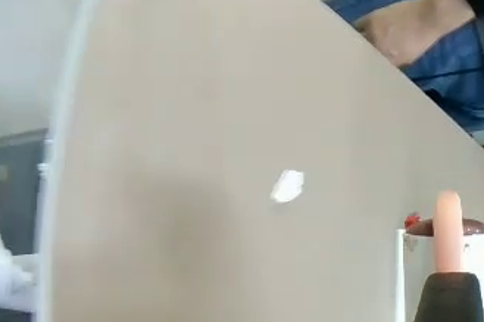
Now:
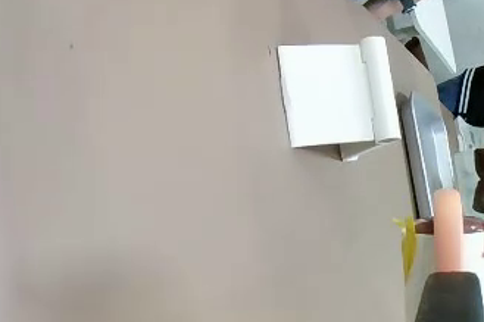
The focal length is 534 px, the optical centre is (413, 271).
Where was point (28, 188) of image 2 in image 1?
out of view
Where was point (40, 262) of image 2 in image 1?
out of view
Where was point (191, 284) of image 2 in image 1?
out of view
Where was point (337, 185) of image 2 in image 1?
out of view
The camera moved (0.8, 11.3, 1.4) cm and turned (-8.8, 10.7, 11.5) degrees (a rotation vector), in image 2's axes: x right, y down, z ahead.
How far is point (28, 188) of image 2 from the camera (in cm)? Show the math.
In image 1: out of view, so can't triangulate
Depth ≈ 20.3 cm
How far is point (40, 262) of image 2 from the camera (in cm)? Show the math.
In image 1: out of view, so can't triangulate
Depth ≈ 20.7 cm
